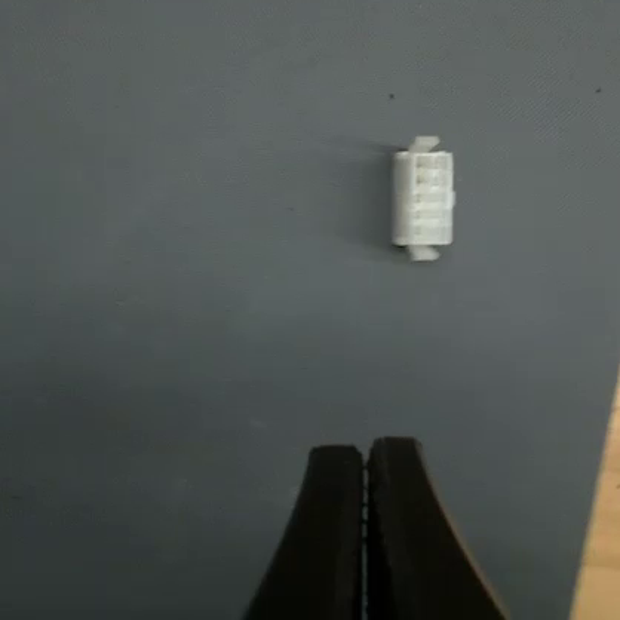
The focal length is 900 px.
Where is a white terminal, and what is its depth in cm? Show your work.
Pixel: (424, 196)
Opposite edges: (424, 137), (424, 260)
Size in the image = 260 - 137 = 123 px
True size: about 3.2 cm
Distance = focal length * true size / size in the image = 900 * 3.2 / 123 = 23.4 cm
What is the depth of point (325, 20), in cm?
23.4
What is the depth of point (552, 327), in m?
0.244
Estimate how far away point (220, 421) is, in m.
0.240
